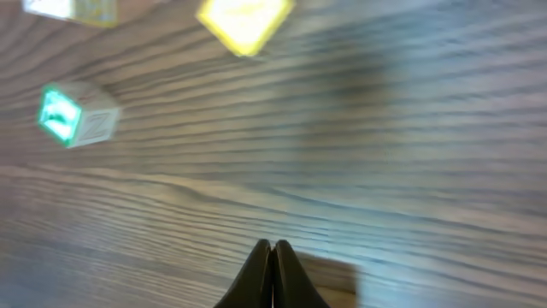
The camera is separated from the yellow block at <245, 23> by 4.7 in.
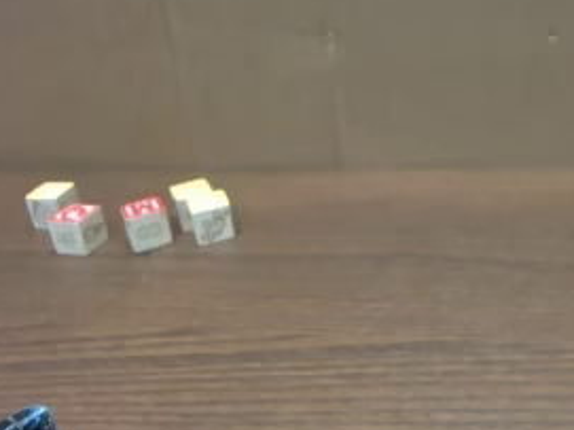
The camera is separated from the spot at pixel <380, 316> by 17.0 in.
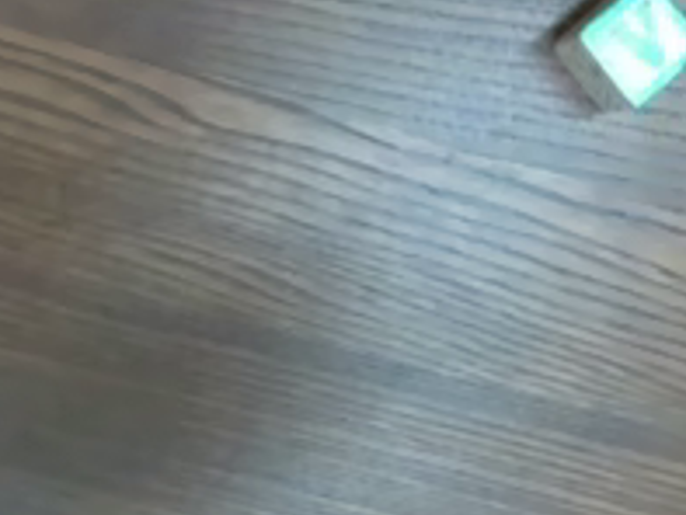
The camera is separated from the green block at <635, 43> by 13.4 in.
